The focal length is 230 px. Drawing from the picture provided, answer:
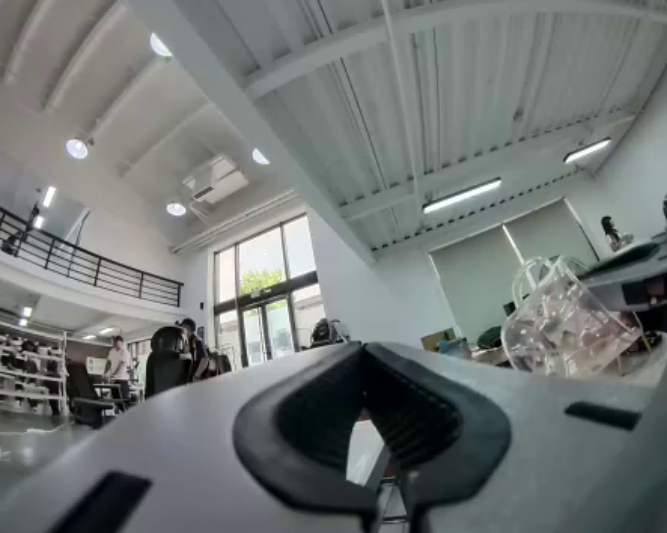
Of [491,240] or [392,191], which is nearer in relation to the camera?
[392,191]

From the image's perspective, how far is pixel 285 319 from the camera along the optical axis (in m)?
5.55

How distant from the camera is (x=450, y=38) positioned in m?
1.04

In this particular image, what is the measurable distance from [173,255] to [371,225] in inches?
253.60

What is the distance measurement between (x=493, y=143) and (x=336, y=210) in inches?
86.85

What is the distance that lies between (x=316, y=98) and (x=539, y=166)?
13.226 ft

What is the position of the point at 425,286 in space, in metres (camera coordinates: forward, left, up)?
(4.231, -1.780, -0.431)

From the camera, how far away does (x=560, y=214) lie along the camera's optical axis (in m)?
3.38

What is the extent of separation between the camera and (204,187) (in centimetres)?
478.7

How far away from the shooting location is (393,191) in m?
2.72

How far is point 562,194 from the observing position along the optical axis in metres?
3.33

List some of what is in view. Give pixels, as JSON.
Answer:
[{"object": "jug", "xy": [568, 319]}]

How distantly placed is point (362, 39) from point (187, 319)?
3650 millimetres

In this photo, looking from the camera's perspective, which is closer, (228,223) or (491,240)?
(491,240)

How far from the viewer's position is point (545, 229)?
3.49m

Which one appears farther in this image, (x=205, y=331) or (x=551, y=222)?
(x=205, y=331)

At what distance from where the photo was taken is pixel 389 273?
4554 mm

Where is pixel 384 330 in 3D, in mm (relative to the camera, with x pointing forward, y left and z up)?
(4324, -971, -1264)
